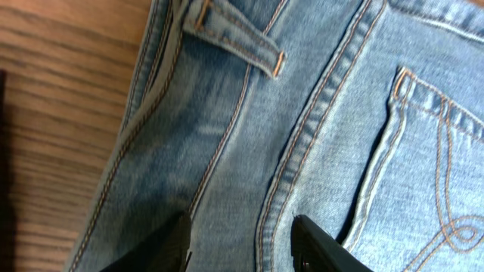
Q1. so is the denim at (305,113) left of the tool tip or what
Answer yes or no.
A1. no

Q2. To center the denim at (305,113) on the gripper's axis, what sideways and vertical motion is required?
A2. 1.3 inches right, 1.0 inches up

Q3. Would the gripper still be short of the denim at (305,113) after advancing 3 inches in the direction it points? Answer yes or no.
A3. no

